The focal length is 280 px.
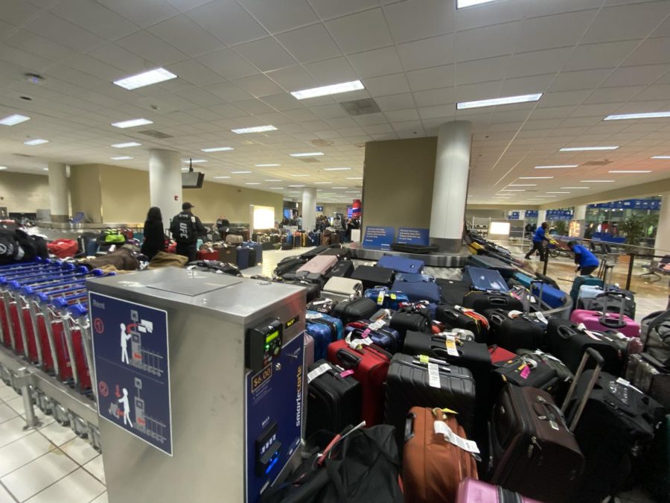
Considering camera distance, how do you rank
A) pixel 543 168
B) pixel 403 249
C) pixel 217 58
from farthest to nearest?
pixel 543 168 > pixel 403 249 > pixel 217 58

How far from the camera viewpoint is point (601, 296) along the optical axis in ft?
10.7

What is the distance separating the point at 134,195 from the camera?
13859 millimetres

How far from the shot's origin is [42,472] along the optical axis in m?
1.50

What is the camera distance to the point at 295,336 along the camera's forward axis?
41.3 inches

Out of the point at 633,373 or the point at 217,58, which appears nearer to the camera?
the point at 633,373

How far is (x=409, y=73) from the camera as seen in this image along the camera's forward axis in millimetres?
3916

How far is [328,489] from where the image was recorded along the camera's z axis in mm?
889

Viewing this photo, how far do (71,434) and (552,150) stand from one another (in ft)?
34.3

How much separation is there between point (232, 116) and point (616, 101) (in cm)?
685

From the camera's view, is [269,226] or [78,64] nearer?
[78,64]

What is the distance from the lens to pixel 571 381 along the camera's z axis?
1.79 m

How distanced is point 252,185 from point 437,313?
19.2 metres

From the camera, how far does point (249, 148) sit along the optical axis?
8.76 meters

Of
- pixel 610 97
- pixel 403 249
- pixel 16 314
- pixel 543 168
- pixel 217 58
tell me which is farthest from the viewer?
pixel 543 168

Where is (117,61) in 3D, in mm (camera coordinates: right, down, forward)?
(-2984, -2611, 3867)

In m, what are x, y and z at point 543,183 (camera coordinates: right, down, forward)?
(10.36, -3.37, 14.00)

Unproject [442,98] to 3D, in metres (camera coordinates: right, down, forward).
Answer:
(1.81, -2.57, 4.73)

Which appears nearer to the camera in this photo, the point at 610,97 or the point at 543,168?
the point at 610,97

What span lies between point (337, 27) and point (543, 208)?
107 ft

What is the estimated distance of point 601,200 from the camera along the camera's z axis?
16719 millimetres

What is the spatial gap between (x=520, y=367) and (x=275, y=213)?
2530cm

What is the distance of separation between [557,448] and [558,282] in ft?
25.4
